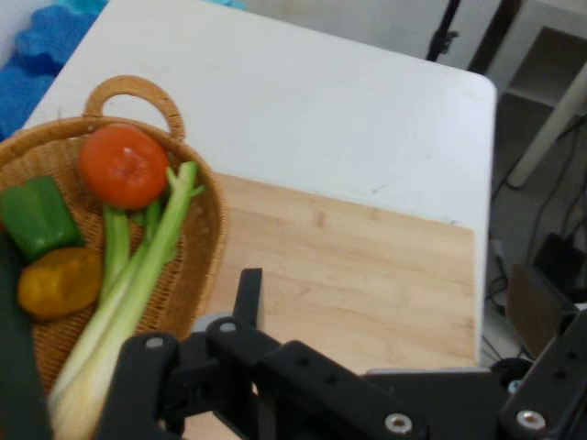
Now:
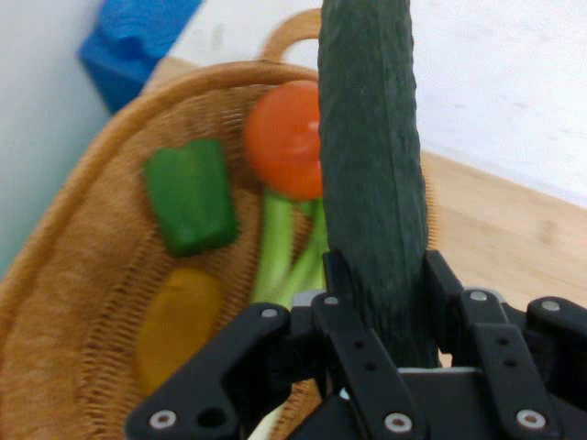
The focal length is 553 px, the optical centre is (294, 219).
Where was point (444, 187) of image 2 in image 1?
[245, 197]
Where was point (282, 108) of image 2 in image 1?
[104, 141]
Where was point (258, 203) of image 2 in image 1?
[101, 220]
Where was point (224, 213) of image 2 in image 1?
[67, 222]
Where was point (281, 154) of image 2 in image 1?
[107, 173]
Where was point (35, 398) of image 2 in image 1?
out of view
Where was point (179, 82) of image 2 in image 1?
[25, 135]
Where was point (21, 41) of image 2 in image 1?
out of view
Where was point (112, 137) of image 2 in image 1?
out of view
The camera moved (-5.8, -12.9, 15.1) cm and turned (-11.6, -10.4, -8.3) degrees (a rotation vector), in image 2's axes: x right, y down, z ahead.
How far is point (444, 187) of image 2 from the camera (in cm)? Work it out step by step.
In image 1: (245, 197)
Lens distortion: small
Without the rotation = (245, 197) rotated by (11.6, 10.4, 8.3) degrees = (358, 83)
Parallax in y = 83 - 187 = -104 px
Pixels from centre = 83 - 219 = -136 px
Depth = (focal length · move down - pixels from centre · move ahead) / parallax = (553 · (-12.9) - (-136) · 15.1) / (-104) = (-7133.7 - (-2053.6)) / (-104) = -5080.1 / (-104) = 48.8 cm
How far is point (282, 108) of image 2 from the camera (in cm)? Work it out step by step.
In image 1: (104, 141)
Lens distortion: small
Without the rotation = (104, 141) rotated by (11.6, 10.4, 8.3) degrees = (225, 8)
Parallax in y = 8 - 108 = -100 px
Pixels from centre = 8 - 219 = -211 px
Depth = (focal length · move down - pixels from centre · move ahead) / parallax = (553 · (-12.9) - (-211) · 15.1) / (-100) = (-7133.7 - (-3186.1)) / (-100) = -3947.6 / (-100) = 39.5 cm
